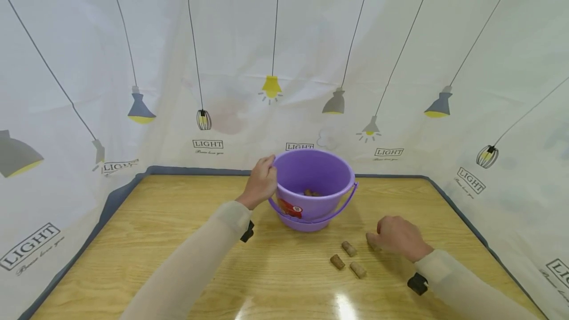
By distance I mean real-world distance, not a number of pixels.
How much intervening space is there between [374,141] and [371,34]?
33.1cm

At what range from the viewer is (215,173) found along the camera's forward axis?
0.771 metres

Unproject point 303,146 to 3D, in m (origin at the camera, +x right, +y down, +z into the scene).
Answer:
(0.063, -0.050, 0.723)

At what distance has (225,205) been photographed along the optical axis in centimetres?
43.2

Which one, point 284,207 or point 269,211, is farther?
point 269,211

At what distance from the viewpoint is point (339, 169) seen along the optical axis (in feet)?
2.050

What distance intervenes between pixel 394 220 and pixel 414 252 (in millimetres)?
87

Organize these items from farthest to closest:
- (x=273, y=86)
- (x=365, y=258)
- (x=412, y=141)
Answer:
(x=412, y=141) > (x=273, y=86) > (x=365, y=258)

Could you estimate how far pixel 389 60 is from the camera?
1.768ft

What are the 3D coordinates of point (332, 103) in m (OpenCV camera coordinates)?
(0.132, -0.175, 0.613)

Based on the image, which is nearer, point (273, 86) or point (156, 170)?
point (273, 86)

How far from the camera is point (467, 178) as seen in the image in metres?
0.626

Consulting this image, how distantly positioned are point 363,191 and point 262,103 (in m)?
0.447

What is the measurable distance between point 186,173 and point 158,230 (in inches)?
9.39

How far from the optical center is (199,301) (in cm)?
45.2

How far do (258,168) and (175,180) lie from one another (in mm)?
396

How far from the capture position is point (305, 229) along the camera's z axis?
1.938 ft

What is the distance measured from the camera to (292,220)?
53.8cm

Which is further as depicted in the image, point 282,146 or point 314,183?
point 282,146

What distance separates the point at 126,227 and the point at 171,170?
233mm

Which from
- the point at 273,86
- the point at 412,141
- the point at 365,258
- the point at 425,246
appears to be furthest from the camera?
the point at 412,141

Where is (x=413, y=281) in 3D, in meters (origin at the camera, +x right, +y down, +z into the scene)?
(0.248, 0.258, 0.428)

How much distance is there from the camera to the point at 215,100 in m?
0.617
